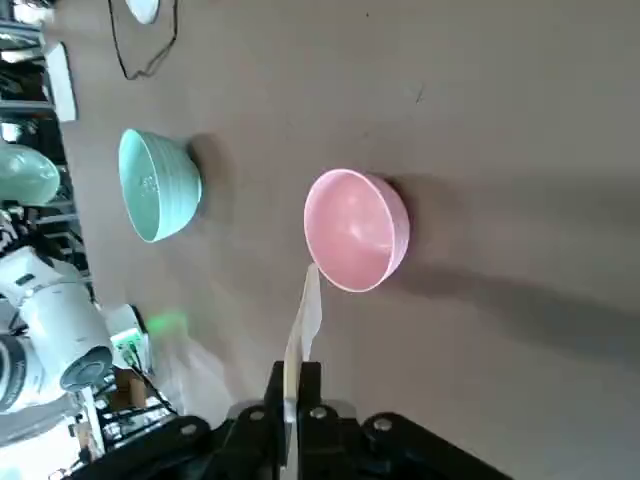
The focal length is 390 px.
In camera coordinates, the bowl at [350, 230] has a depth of 42 cm.
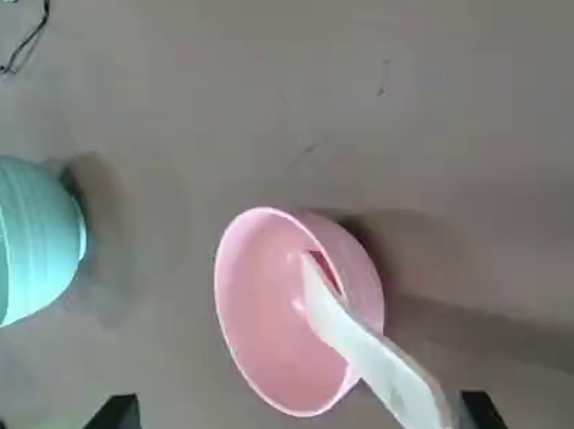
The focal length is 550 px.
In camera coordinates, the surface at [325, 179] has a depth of 35 cm.
